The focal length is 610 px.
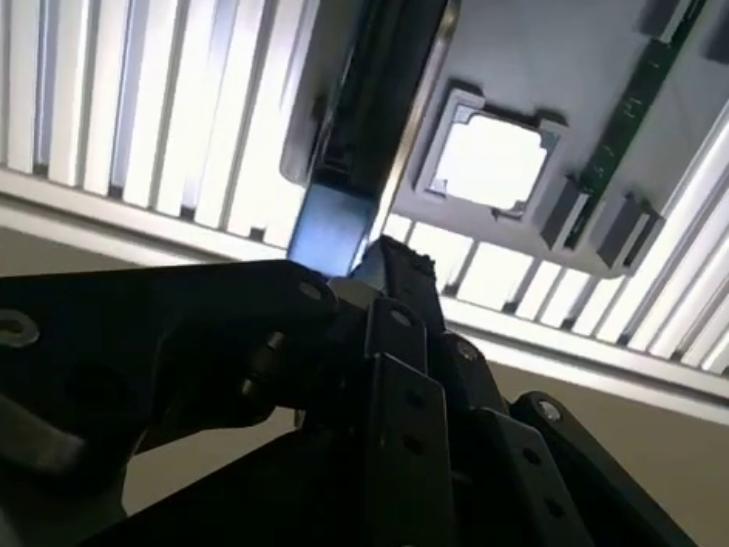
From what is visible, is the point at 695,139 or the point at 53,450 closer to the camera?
the point at 53,450

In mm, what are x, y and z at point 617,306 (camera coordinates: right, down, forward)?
(153, 20, 367)

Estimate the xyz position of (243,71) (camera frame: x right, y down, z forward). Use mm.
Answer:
(-60, -100, 307)

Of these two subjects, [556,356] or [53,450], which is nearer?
[53,450]

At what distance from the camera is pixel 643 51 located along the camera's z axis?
0.29 m

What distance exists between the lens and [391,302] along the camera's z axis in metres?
0.12

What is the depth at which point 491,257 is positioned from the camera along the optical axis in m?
0.35

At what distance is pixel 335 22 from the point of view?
29.1 cm

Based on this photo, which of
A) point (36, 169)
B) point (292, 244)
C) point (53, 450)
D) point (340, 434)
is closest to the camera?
point (53, 450)

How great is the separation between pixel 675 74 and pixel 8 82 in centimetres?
33.1

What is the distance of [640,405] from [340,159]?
0.34 meters

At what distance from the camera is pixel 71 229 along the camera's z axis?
350 millimetres

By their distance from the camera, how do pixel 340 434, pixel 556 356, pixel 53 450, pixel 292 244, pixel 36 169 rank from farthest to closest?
pixel 556 356, pixel 36 169, pixel 292 244, pixel 340 434, pixel 53 450

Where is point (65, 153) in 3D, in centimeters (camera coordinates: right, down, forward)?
(-16.0, -6.4, 33.0)

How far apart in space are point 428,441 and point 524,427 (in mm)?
23

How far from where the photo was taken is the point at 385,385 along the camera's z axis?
9.4 cm

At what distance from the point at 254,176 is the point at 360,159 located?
0.584 feet

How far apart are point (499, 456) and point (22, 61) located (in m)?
0.32

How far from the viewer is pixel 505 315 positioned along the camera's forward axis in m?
0.37

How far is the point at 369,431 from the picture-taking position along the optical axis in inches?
3.24

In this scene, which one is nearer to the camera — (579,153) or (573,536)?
(573,536)

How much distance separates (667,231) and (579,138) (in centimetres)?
8.3

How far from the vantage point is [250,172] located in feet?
1.09
